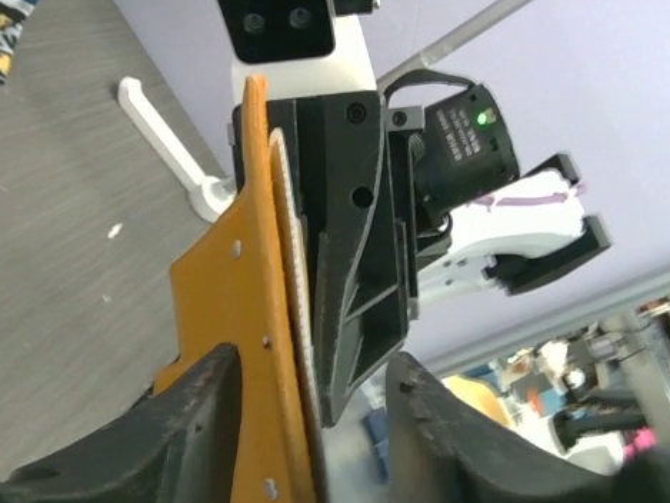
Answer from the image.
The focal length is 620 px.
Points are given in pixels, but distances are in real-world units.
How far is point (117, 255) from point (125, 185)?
Approximately 10.3 cm.
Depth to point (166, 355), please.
Approximately 66.4 cm.
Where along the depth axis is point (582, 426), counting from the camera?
Approximately 150.1 cm.
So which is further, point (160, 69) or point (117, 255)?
Point (160, 69).
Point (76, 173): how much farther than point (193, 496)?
Approximately 58.4 cm.
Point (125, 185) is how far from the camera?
Approximately 72.9 cm.
